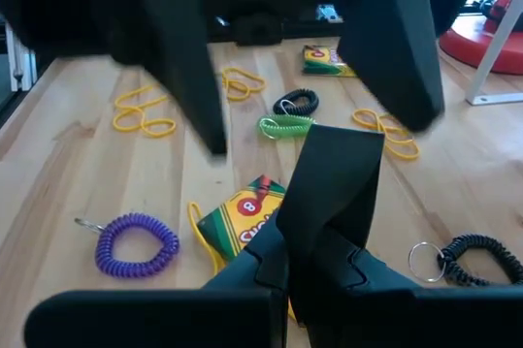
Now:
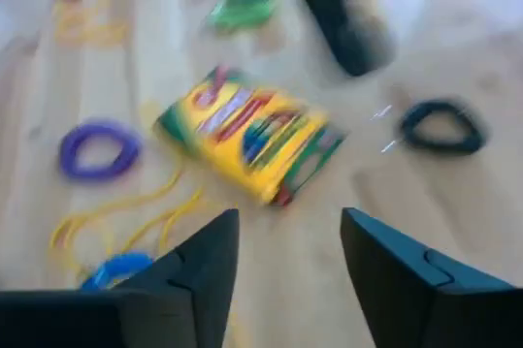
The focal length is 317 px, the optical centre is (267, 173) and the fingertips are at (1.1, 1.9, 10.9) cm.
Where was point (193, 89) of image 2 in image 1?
[237, 194]
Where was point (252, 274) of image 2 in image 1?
out of view
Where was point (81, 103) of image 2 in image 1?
[126, 192]
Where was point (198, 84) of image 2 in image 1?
[242, 190]
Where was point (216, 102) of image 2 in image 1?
[260, 211]
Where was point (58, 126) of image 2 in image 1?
[100, 212]
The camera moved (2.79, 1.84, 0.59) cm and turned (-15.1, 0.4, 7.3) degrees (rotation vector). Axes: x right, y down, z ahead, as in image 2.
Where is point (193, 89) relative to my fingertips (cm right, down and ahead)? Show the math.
In image 1: (237, 194)
Lens distortion: small
Corrected for the turn = (237, 194) rotated by (15.1, -0.4, -7.3) degrees = (232, 114)
Shift in x = 232 − 193 = 39 px
Pixels from centre = 232 − 267 = -35 px
Depth = (focal length × move right − pixels from centre × move ahead) / shift = (317 × 2.79 − (-35) × 0.59) / 39 = (884.43 − (-20.65)) / 39 = 905.08 / 39 = 23.2 cm
Right of the camera = (x − centre x) × depth / focal length = (193 − 267) × 23.2 / 317 = -5.4 cm
Down from the camera = (y − centre y) × depth / focal length = (89 − 173) × 23.2 / 317 = -6.1 cm
From the fingertips = (right, down, depth) − fingertips = (-5.4, -6.1, 23.2) − (1.1, 1.9, 10.9) = (-6.5, -8.0, 12.3) cm
Between the fingers? no
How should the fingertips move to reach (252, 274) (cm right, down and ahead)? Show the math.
In image 1: out of view, so can't triangulate
Depth ≈ 17.3 cm
Right of the camera = (x − centre x) × depth / focal length = (252 − 267) × 17.3 / 317 = -0.8 cm
Down from the camera = (y − centre y) × depth / focal length = (274 − 173) × 17.3 / 317 = 5.5 cm
From the fingertips = (right, down, depth) − fingertips = (-0.8, 5.5, 17.3) − (1.1, 1.9, 10.9) = (-1.9, 3.6, 6.4) cm
Between the fingers? no
